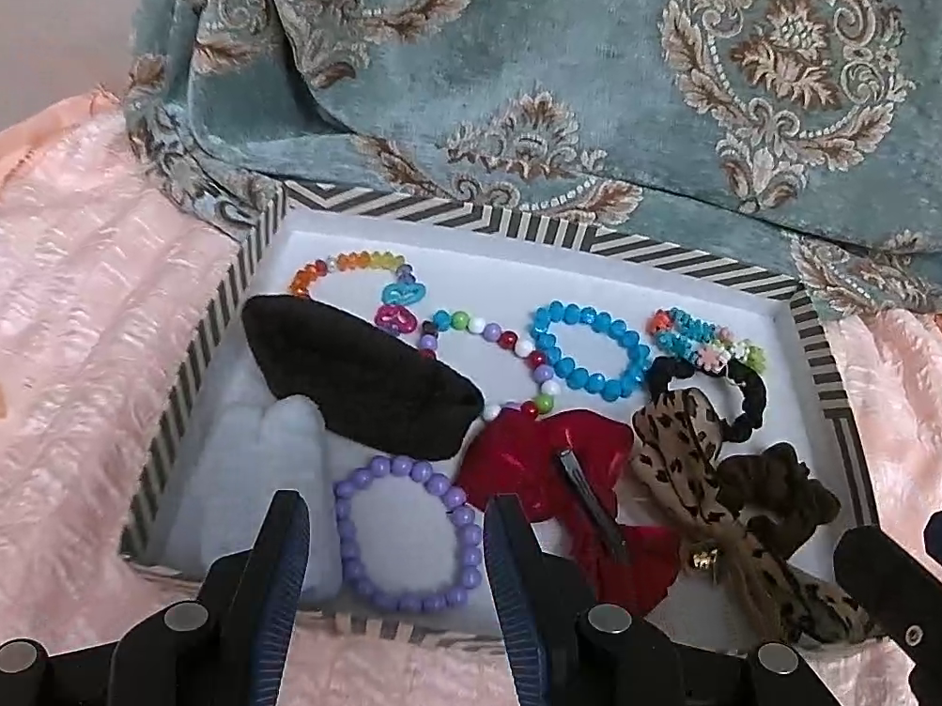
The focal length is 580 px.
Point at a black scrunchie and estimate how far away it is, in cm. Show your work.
Position in the image: (387, 397)
Endpoints: (243, 320), (464, 437)
Size in the image = sqrt((464 - 243)**2 + (437 - 320)**2) = 250 px
Real size ~ 10.6 cm
Depth = focal length * real size / size in the image = 580 * 10.6 / 250 = 24.6 cm
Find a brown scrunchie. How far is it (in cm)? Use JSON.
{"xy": [679, 439], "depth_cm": 22.0}
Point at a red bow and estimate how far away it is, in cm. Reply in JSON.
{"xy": [512, 452], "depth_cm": 24.2}
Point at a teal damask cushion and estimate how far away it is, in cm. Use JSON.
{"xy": [757, 11], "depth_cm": 28.2}
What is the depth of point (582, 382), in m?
0.28
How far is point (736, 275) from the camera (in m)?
0.31
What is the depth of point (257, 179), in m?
0.36
